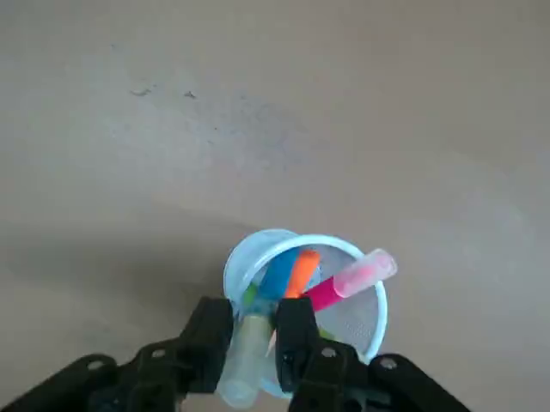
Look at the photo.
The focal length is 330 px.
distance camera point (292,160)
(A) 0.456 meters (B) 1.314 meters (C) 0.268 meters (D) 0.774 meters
(C) 0.268 meters
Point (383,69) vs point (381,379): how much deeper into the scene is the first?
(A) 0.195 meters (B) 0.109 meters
(A) 0.195 meters
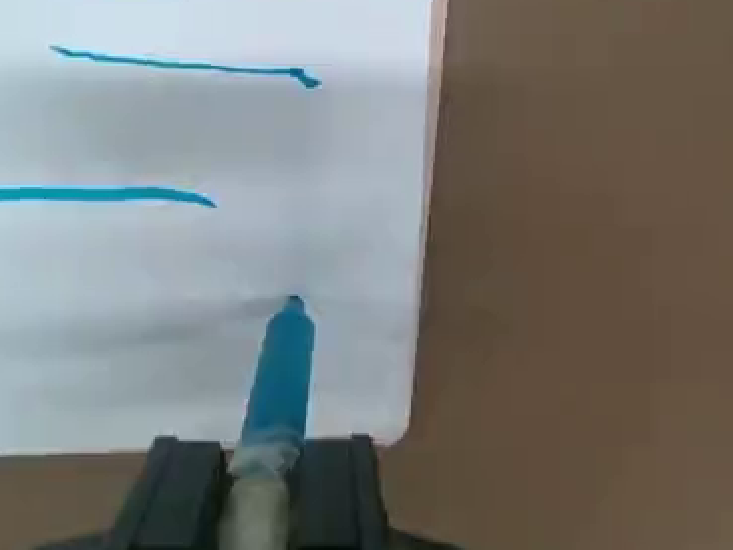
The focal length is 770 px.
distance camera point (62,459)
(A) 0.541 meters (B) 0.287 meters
(B) 0.287 meters
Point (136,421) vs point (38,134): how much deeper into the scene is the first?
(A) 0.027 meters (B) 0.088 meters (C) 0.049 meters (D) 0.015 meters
(C) 0.049 meters
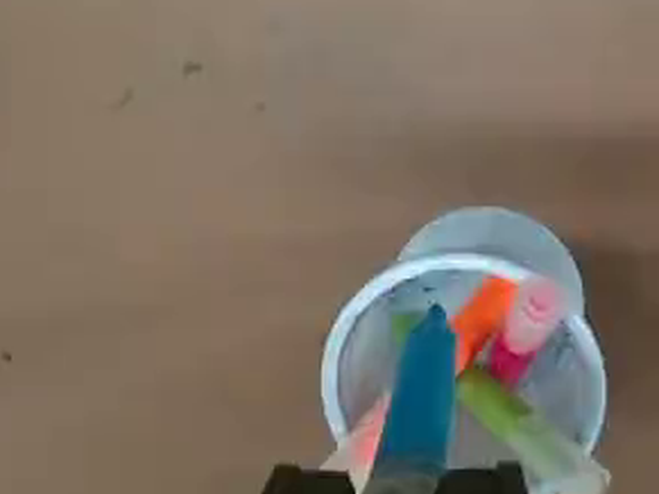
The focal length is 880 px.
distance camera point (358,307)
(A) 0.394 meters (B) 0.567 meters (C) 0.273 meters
(C) 0.273 meters
